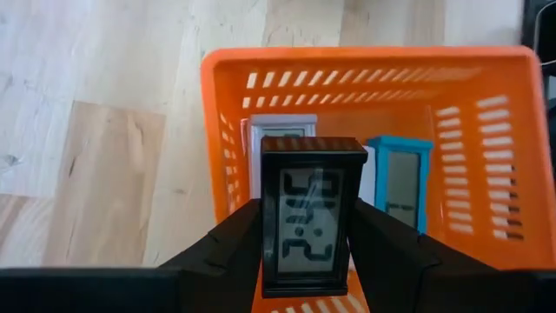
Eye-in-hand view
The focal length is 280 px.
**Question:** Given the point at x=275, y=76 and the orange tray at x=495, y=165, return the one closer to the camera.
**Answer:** point at x=275, y=76

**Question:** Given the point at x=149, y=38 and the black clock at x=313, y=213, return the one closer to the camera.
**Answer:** black clock at x=313, y=213

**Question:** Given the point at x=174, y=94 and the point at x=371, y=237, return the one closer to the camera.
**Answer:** point at x=371, y=237

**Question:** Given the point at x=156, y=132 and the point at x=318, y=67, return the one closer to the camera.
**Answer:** point at x=318, y=67

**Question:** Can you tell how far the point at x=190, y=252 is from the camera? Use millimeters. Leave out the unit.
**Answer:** 65

